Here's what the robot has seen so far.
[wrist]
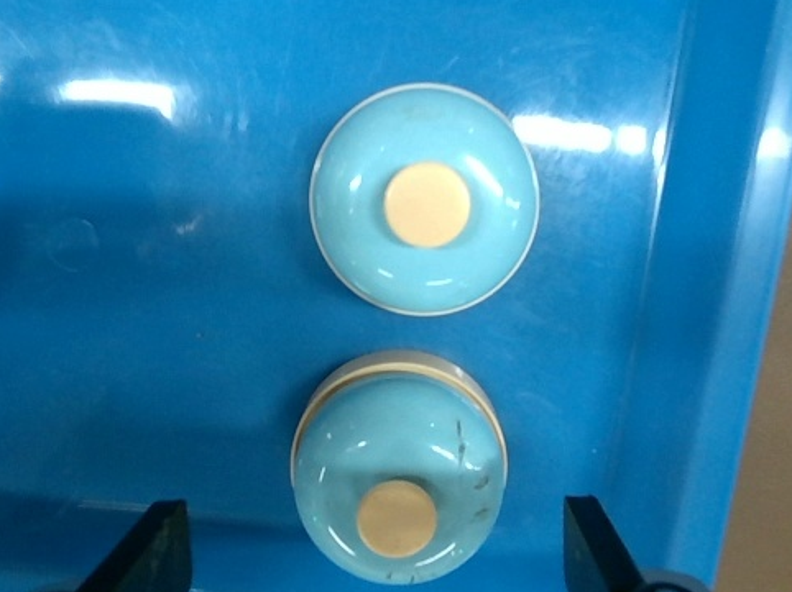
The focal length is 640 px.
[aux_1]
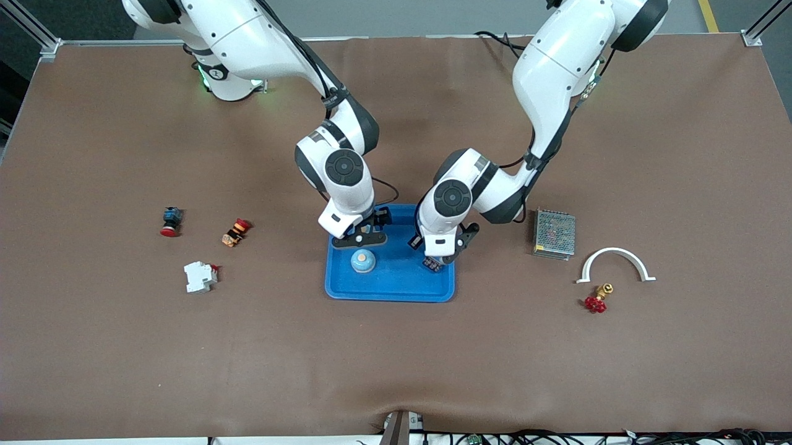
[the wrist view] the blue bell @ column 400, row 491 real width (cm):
5.9
